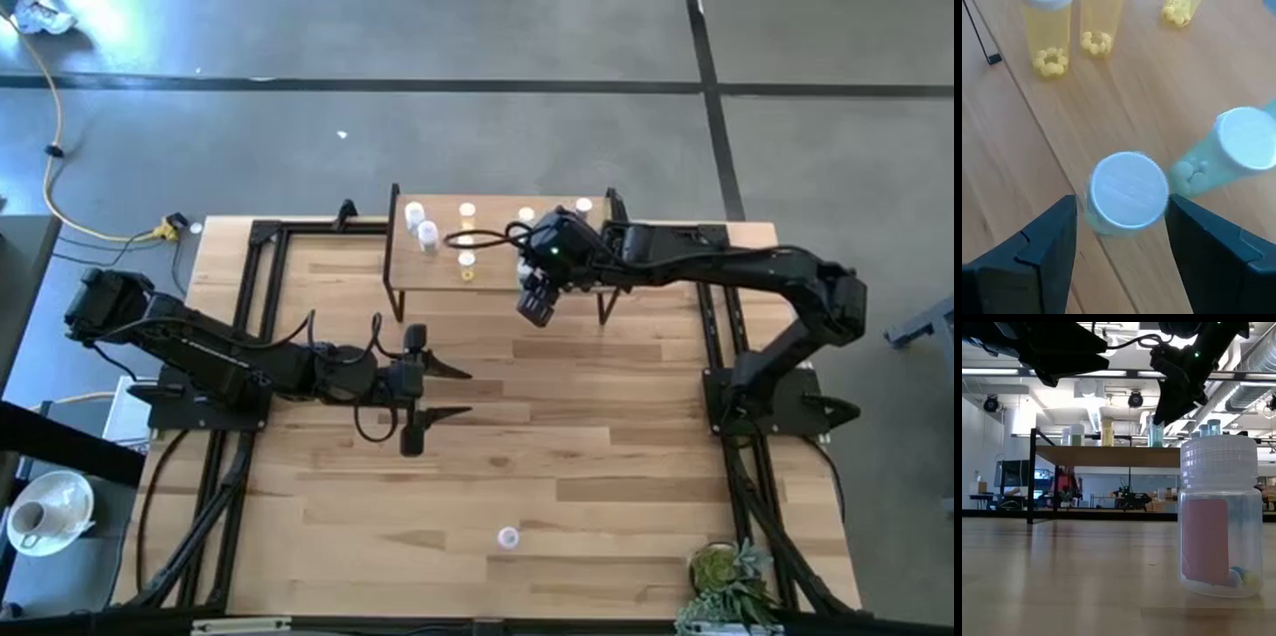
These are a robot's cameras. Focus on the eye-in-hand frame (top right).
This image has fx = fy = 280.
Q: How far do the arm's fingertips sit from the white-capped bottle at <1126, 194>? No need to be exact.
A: My estimate: 2 centimeters.
